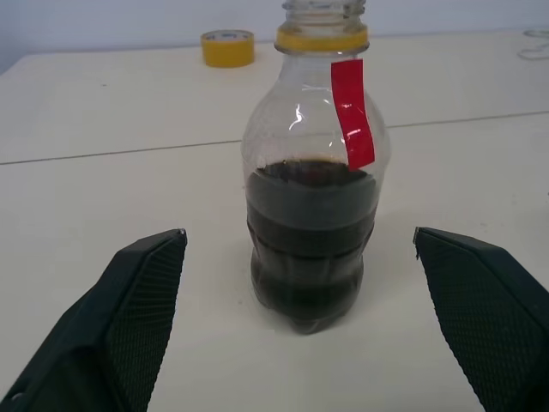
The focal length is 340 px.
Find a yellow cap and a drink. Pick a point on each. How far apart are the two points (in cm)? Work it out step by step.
Yellow cap: pixel (226, 47), depth ≈ 51.0 cm
Drink: pixel (311, 208), depth ≈ 13.5 cm
Offset across the image ≈ 25.9 cm
Depth offset = 51.0 − 13.5 = 37.5 cm
Distance = √(offset across the image² + depth offset²) = √(25.9² + 37.5²) = 45.6 cm
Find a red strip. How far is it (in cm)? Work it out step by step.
Location: (347, 83)
Opposite edges: (345, 61), (359, 167)
Apparent span = √((359 − 345)² + (167 − 61)²) = 107 px
Physical span ≈ 3.8 cm
Depth = focal length × physical span ÷ apparent span = 340 × 3.8 ÷ 107 = 12.1 cm
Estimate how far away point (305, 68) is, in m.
0.125
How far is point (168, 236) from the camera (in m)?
0.091
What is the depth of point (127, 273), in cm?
6.9
